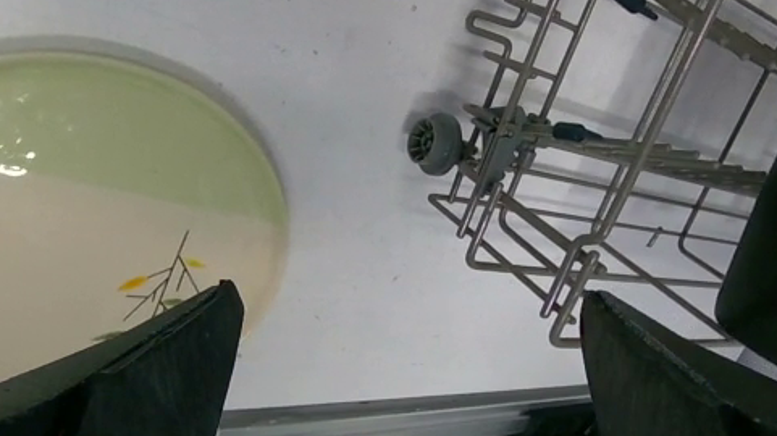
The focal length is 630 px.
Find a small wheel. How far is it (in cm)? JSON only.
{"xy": [433, 139], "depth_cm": 35.1}
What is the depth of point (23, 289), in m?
0.30
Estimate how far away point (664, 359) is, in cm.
9.8
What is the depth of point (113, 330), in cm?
33.8
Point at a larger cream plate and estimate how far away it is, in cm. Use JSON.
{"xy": [92, 192], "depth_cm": 29.9}
